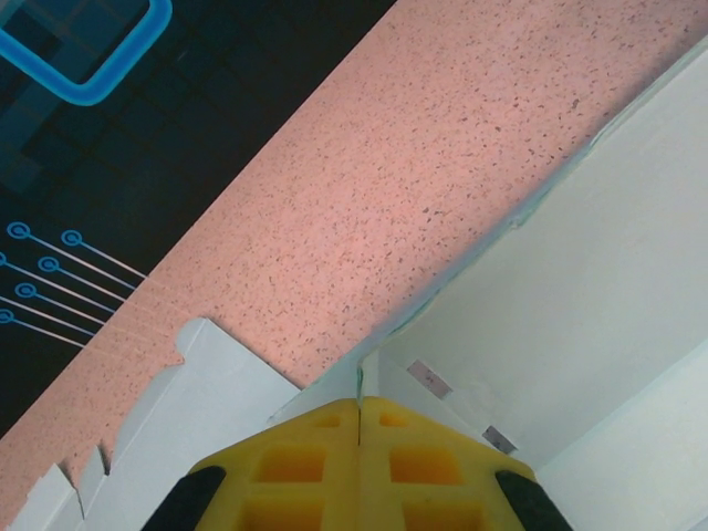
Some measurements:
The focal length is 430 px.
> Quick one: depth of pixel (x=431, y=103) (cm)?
Roughly 33.8 cm
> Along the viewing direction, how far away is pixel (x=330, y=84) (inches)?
Roughly 17.9 in
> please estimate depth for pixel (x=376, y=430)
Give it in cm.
Roughly 7.5 cm
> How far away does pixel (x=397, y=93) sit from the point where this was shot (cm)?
Roughly 37.3 cm
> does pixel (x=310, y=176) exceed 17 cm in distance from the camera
Yes
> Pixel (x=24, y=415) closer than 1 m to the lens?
Yes
